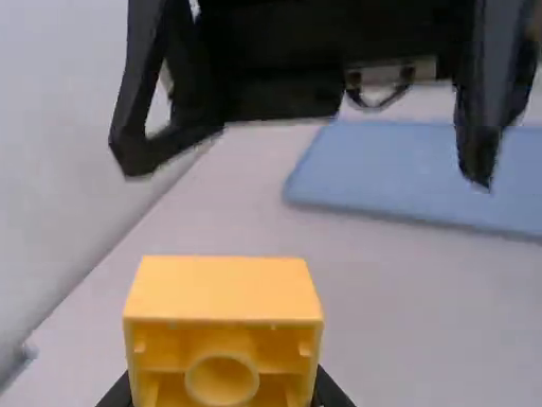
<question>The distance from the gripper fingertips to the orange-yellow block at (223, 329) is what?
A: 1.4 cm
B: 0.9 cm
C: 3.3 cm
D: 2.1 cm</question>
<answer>C: 3.3 cm</answer>
